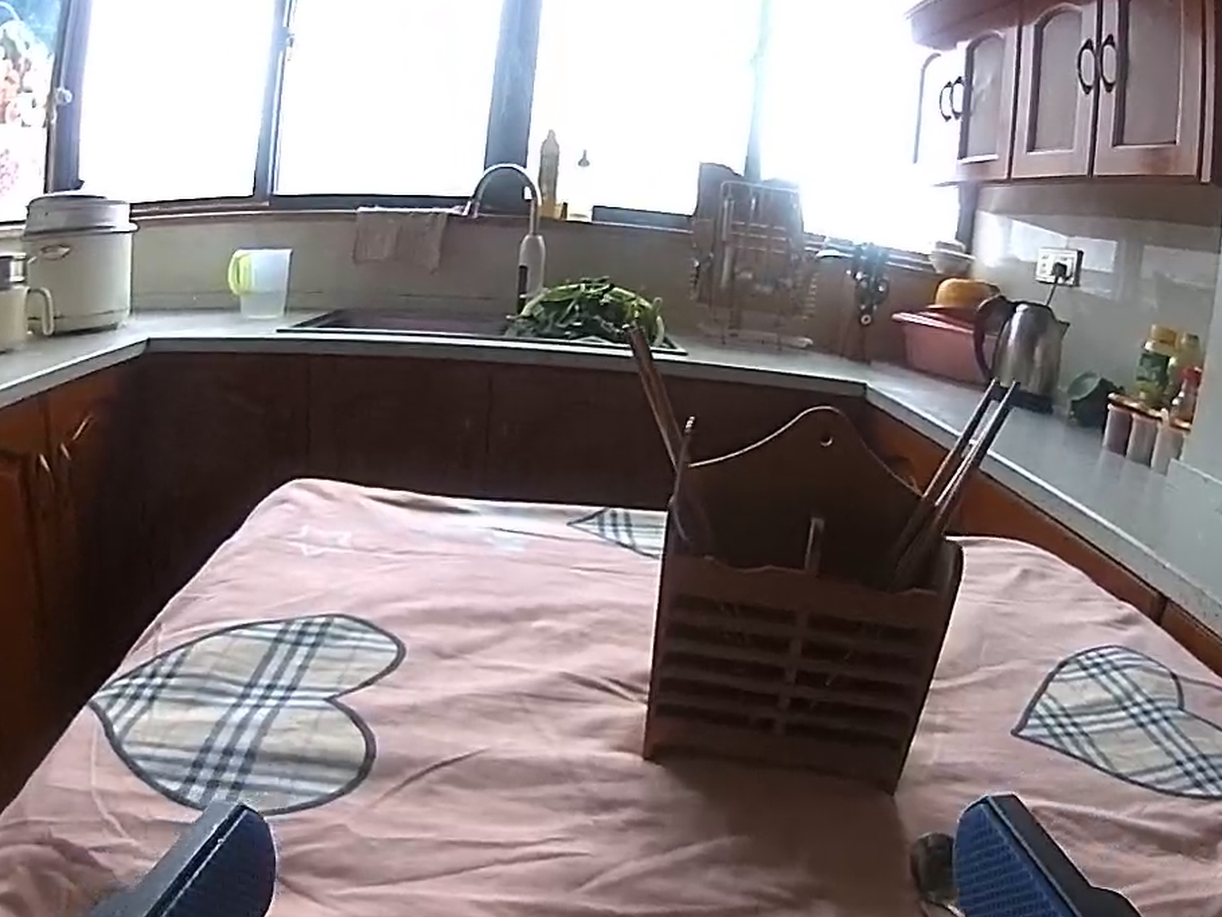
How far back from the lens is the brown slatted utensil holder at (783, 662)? 40.4 cm
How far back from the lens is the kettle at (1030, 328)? 151.3 cm
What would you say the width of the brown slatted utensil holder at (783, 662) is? 14.4 cm
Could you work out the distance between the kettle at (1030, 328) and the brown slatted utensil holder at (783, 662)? 146.7 cm
